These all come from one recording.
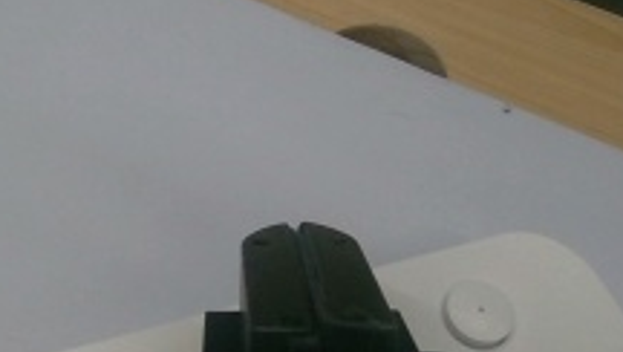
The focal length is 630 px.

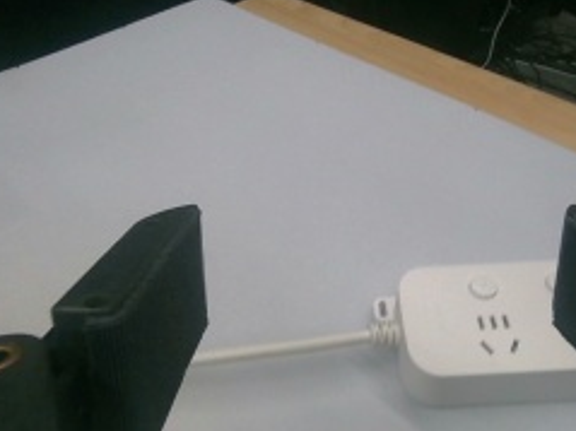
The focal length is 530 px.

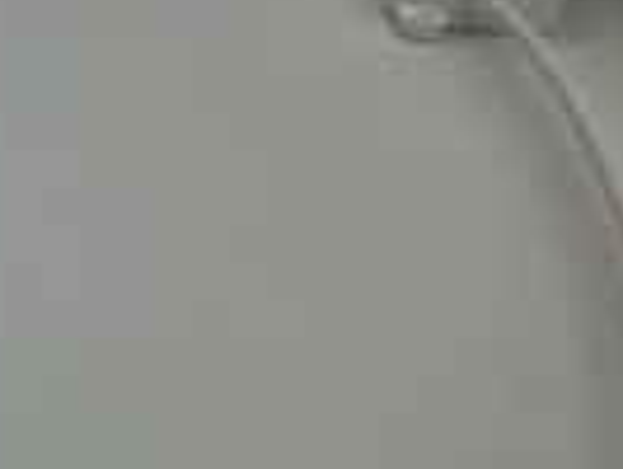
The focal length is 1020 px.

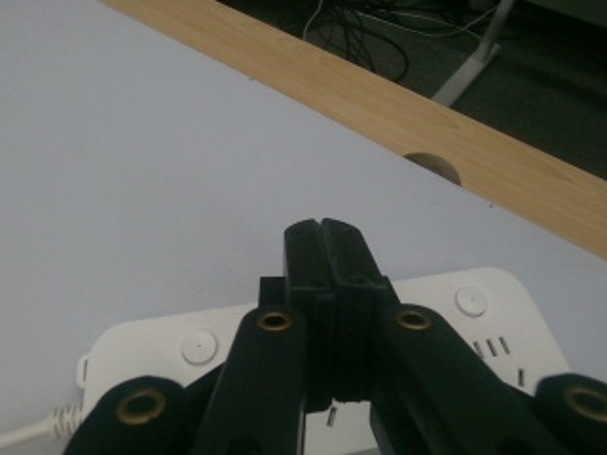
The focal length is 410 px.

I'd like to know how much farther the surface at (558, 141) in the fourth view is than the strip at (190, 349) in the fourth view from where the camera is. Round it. ~45 inches
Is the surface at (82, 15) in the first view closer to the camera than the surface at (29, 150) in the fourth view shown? yes
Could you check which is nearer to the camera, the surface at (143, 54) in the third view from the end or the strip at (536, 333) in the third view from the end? the strip at (536, 333) in the third view from the end
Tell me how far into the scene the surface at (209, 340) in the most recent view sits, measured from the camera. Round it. ~7 inches
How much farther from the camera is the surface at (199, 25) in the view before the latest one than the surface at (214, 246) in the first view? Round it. 10 inches
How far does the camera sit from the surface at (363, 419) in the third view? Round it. ~10 inches
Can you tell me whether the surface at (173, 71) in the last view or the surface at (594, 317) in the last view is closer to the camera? the surface at (594, 317) in the last view
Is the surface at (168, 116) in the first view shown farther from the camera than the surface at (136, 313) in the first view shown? yes
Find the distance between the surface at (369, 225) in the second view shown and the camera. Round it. ~14 inches
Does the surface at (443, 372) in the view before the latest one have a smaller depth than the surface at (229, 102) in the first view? no
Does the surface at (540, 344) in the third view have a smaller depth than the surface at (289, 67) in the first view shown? no
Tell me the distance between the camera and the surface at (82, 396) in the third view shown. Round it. ~9 inches
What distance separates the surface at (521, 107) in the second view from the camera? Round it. ~19 inches
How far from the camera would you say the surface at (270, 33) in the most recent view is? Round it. ~15 inches
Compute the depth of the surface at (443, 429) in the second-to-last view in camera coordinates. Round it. ~10 inches
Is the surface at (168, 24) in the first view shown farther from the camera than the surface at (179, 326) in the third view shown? no
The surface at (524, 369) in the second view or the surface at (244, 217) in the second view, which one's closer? the surface at (524, 369) in the second view
